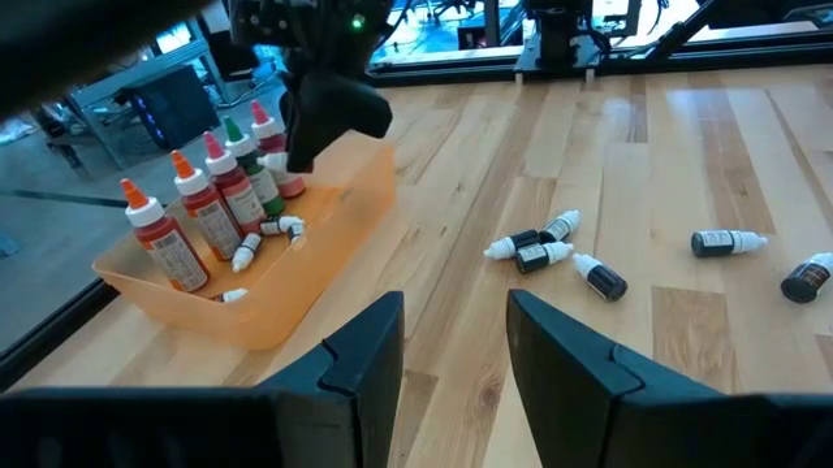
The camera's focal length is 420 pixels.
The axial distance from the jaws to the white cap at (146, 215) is 25.0 cm.
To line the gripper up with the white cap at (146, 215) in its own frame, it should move 24.7 cm left and 4.9 cm down.
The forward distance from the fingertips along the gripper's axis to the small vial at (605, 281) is 18.3 cm.
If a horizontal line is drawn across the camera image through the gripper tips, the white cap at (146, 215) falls above it.
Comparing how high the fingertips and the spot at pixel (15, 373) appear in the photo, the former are higher.
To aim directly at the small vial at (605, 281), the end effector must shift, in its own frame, down.
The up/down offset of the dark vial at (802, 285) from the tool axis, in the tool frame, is 6.8 cm down.
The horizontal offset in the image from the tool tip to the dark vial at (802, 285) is 24.2 cm right.
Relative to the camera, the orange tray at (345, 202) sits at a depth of 38.6 cm.
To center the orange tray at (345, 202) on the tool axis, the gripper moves 7.8 cm left and 4.5 cm down.
